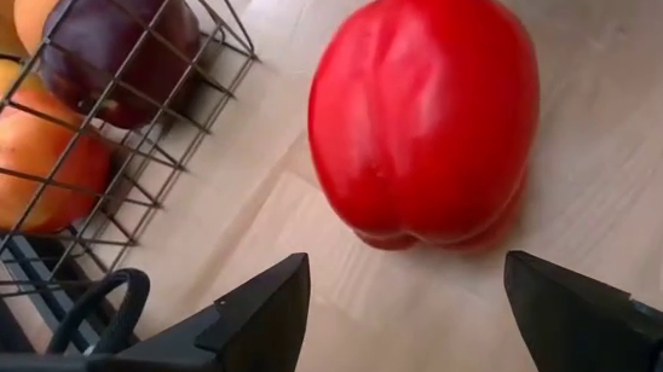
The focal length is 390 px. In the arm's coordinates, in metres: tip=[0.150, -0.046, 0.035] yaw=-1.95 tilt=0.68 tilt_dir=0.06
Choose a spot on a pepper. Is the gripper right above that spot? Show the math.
Pepper: pixel (426, 110)
Spot straight below the gripper: (438, 283)
Offset right in the picture: about 0.011 m, ignoring height (the point only appears left of the landing spot because of the viewpoint)
Offset up in the picture: about 0.041 m
Picture right, in the arm's axes = (cos(yaw), sin(yaw)) = (cos(-1.95), sin(-1.95)) = (-0.370, -0.929)
Picture up, in the arm's axes = (-sin(yaw), cos(yaw)) = (0.929, -0.370)
Move = offset right * picture right + offset up * picture up = 0.011 * (-0.370, -0.929) + 0.041 * (0.929, -0.370) = (0.034, -0.025) m
New position = tip + move = (0.150, -0.046) + (0.034, -0.025) = (0.184, -0.071) m
Length of the move = sqrt(0.034^2 + (-0.025)^2) = 0.042 m
Lined up (within 0.02 m)? 0.042 >= 0.02, so no
